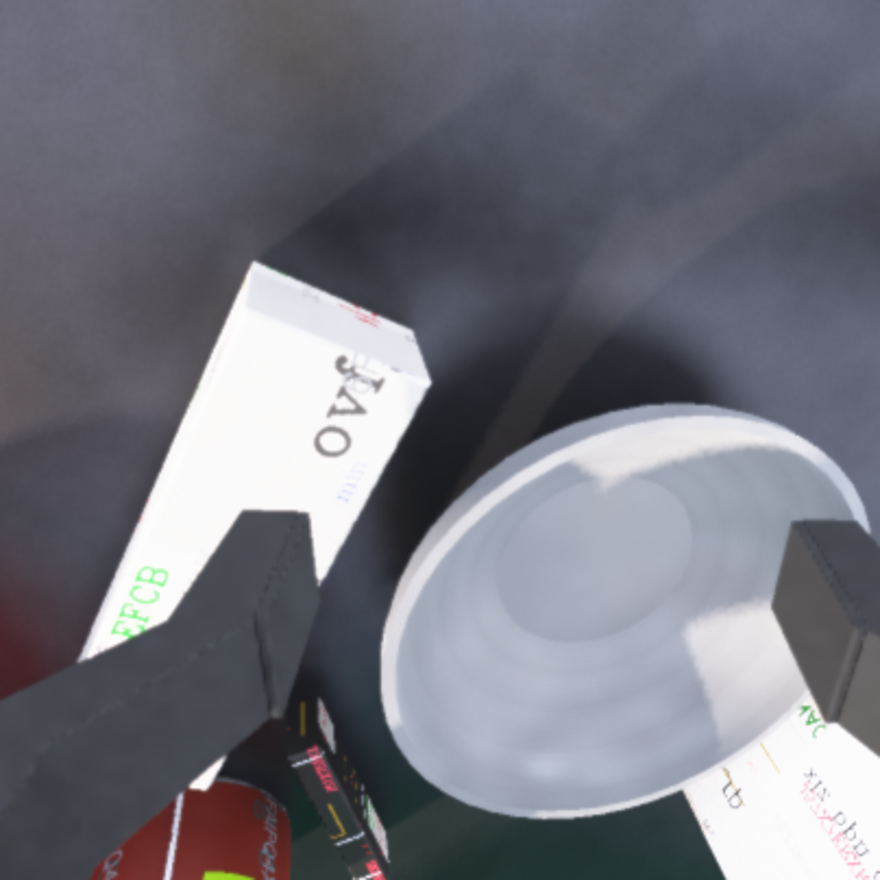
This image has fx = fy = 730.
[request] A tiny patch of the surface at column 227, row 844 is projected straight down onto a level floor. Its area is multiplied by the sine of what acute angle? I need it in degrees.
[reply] 0 degrees
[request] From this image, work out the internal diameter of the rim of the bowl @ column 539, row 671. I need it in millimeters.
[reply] 118 millimetres
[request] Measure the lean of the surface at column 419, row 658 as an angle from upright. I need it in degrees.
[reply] 43 degrees
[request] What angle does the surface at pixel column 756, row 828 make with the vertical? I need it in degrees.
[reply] 0 degrees
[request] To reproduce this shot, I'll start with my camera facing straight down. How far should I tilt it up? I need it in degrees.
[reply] 31 degrees
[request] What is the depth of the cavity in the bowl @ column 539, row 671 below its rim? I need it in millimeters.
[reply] 31 millimetres
